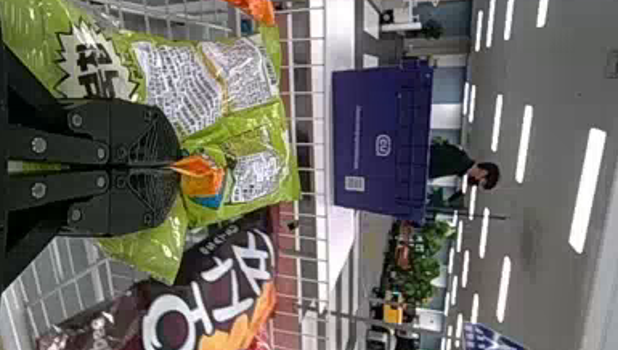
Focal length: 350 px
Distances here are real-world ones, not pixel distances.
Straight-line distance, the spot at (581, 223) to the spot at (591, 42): 2.17 m.
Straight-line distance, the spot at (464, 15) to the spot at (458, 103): 2.84 m.
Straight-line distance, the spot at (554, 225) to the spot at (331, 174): 4.32 m.
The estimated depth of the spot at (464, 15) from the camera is 10.89 m.
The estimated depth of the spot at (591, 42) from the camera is 4.13 m.
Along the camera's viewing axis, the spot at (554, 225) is 4.38 m out.
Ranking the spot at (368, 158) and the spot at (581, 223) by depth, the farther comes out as the spot at (581, 223).
